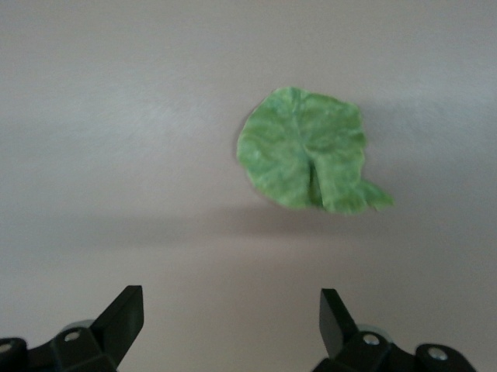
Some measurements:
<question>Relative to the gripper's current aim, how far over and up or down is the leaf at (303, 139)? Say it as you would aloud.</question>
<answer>six centimetres to the right and ten centimetres up</answer>
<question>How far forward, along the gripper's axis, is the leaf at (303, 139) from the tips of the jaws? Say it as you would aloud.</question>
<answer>twelve centimetres</answer>
